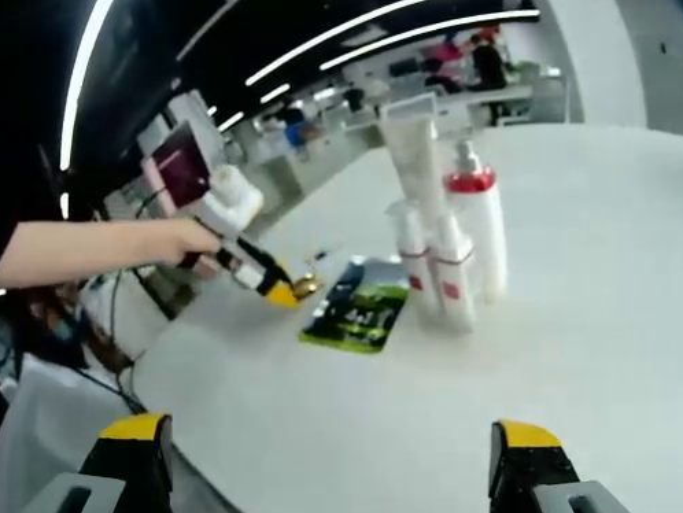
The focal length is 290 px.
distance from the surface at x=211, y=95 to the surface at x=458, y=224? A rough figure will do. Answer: 200 inches.
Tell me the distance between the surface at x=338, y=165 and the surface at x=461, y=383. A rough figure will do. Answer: 106 inches.
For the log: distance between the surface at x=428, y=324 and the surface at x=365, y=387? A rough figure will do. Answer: 3 inches.
